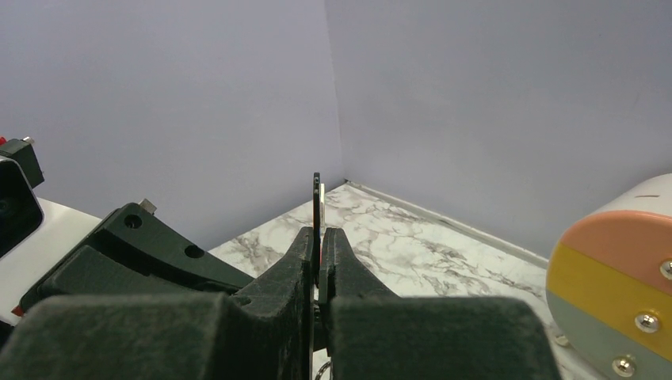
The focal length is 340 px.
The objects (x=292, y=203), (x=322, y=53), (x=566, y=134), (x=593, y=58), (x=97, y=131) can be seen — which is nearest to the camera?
(x=593, y=58)

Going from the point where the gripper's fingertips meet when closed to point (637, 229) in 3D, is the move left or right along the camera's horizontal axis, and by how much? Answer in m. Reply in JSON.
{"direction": "right", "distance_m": 0.325}

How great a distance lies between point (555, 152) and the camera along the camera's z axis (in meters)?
0.575

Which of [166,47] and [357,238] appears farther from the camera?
[357,238]

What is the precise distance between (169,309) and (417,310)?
0.078 ft

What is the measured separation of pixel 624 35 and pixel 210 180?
30.32 inches

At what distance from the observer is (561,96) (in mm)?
536

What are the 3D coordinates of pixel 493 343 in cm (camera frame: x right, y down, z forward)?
(1.4, 1.4, 3.1)

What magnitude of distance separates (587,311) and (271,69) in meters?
0.745

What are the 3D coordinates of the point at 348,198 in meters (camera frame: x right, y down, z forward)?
(0.027, 0.016, 0.944)

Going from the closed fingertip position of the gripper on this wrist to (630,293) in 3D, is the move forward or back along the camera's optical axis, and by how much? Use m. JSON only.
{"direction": "forward", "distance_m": 0.234}

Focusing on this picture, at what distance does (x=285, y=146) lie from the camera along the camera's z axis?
89.2 cm

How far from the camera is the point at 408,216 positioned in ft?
2.752

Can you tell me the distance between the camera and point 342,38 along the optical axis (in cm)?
84.7

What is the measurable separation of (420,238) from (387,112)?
1.019ft

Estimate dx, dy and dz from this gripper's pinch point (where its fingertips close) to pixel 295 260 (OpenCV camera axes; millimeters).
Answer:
(-6, 2, -46)

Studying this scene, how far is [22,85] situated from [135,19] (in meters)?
0.205

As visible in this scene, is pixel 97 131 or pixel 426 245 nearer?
pixel 97 131

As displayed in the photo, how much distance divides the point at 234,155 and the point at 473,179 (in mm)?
537

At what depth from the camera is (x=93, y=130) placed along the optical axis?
60.7 cm

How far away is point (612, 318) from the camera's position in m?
0.408

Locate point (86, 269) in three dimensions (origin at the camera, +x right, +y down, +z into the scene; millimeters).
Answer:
(-106, 33, 143)

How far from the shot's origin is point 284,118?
2.845ft

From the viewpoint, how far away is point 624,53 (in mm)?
458

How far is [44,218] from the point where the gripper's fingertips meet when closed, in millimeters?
131

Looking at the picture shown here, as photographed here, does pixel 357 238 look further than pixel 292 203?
No

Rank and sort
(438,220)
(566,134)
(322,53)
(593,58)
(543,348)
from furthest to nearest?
(322,53) → (438,220) → (566,134) → (593,58) → (543,348)
